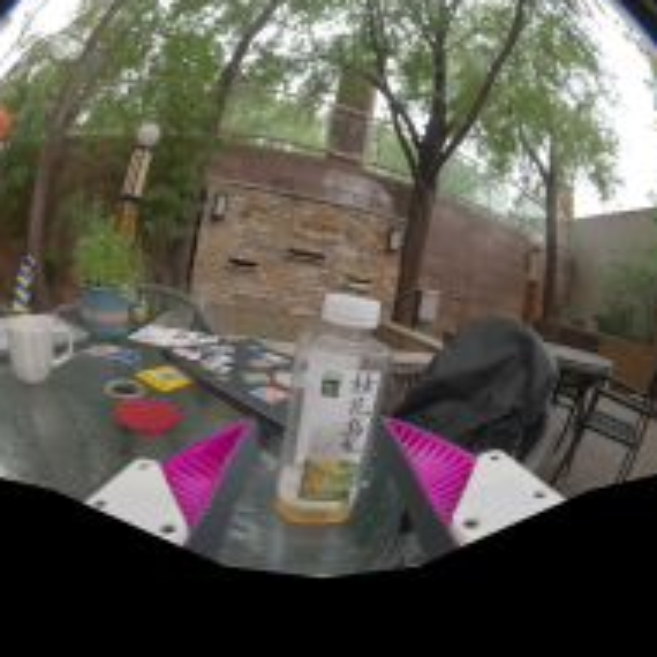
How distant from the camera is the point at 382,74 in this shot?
2873 mm

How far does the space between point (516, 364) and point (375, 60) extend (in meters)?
4.36

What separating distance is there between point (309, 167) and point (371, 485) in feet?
12.04

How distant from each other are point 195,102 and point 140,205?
1.22 m

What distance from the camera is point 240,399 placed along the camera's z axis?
398 mm

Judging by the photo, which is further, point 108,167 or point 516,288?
point 516,288

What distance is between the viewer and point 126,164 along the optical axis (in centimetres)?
213.7

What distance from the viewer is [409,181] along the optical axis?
3.75m

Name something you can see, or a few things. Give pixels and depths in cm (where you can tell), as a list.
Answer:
- small red dish (146, 416): 32.1 cm
- brick wall (299, 240): 339.5 cm
- round glass desk (22, 437)
- dark bag (489, 382): 50.1 cm
- clear plastic bottle (333, 402)
- potted plant (105, 264): 51.5 cm

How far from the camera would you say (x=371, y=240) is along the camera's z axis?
369.1cm

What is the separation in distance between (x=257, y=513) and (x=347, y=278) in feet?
11.76

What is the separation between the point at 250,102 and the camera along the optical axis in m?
2.82

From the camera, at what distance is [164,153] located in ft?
7.27

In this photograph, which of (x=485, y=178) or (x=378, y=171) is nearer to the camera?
(x=378, y=171)

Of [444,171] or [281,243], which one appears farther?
[444,171]

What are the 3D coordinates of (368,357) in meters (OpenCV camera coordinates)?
(0.027, 0.021, 0.207)

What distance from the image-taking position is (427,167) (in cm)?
344.9

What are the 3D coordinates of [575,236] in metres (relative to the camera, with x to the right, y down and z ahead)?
(5.507, -1.856, 4.700)
